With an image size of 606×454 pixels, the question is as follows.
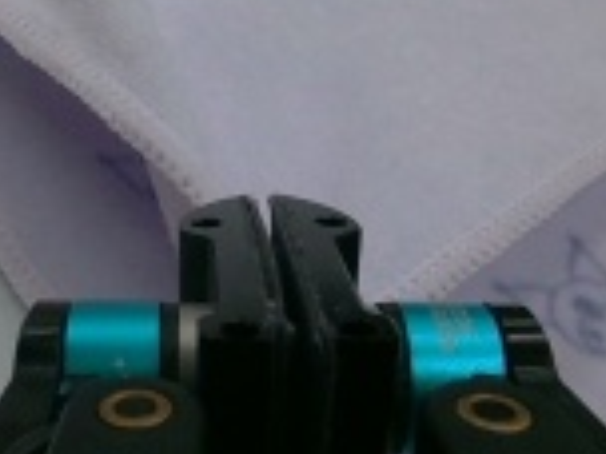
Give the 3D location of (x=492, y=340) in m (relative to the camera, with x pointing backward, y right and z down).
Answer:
(-0.086, 0.018, 0.011)

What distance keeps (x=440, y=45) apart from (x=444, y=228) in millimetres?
64

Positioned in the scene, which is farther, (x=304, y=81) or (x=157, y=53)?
(x=304, y=81)

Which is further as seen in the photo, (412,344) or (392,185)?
(392,185)

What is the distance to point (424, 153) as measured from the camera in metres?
0.189

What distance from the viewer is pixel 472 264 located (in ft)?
0.543

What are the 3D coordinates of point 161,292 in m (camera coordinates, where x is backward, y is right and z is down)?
(-0.152, -0.025, 0.012)

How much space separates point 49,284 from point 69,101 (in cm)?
4.9

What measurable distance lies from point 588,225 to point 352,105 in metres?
0.057

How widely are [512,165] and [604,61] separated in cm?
5.8

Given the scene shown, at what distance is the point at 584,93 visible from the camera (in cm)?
21.8

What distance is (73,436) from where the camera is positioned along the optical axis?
0.214ft

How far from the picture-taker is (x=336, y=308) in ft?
0.273

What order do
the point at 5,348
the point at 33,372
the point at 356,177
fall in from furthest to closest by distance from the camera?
the point at 356,177, the point at 5,348, the point at 33,372

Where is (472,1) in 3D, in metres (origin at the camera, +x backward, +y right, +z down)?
(-0.236, 0.043, -0.059)

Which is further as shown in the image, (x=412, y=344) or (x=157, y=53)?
(x=157, y=53)

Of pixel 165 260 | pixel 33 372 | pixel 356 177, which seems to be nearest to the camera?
pixel 33 372

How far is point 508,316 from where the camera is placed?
0.291ft

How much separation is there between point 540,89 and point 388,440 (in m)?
0.153

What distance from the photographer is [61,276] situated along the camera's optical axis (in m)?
0.147

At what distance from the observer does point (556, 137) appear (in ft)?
0.667

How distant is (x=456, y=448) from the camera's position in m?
0.070
